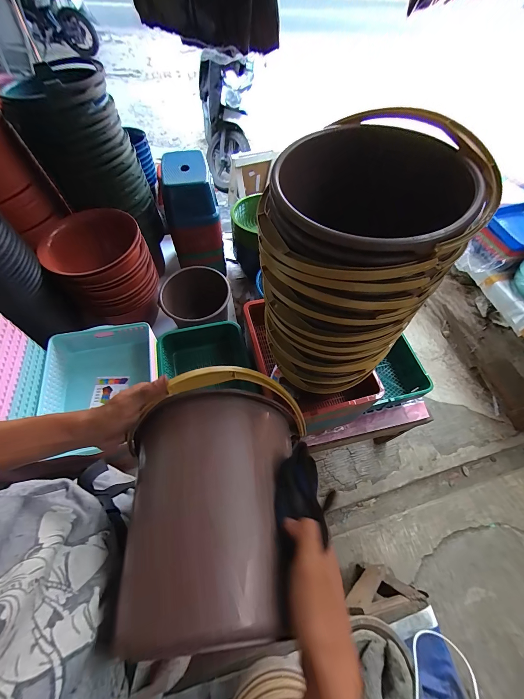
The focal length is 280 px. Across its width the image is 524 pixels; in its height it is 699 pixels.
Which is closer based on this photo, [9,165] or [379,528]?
[9,165]

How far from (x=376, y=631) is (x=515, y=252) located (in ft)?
5.34

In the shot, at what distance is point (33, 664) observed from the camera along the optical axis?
0.738 ft

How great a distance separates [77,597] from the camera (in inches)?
11.17

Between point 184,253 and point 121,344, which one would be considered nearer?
point 121,344

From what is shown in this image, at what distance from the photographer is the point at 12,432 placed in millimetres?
345

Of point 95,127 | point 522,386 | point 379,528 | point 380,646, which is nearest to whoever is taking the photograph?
point 380,646

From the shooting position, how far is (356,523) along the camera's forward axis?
1260 millimetres

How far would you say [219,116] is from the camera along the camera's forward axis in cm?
200.8

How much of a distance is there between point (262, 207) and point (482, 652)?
1.59m

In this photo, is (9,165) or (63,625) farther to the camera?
(9,165)

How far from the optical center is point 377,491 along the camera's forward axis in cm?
130.5

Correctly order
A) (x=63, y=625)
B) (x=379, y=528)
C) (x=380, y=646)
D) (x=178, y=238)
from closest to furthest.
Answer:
(x=63, y=625) → (x=380, y=646) → (x=178, y=238) → (x=379, y=528)

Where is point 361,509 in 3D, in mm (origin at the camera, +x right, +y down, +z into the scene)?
(464, 747, 1285)

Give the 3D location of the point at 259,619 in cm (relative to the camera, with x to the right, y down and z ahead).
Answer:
(-0.2, 23.2, 23.7)

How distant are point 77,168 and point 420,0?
85.7cm

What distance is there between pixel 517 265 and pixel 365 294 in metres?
1.53

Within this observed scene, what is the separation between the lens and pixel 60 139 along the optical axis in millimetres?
715

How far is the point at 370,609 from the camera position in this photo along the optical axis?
773 millimetres

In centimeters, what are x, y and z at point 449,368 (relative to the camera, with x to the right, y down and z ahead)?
(109.5, 11.3, 160.8)

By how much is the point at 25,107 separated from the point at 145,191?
0.34 meters

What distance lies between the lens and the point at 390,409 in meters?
1.05

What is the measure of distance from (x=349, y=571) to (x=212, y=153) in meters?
2.80
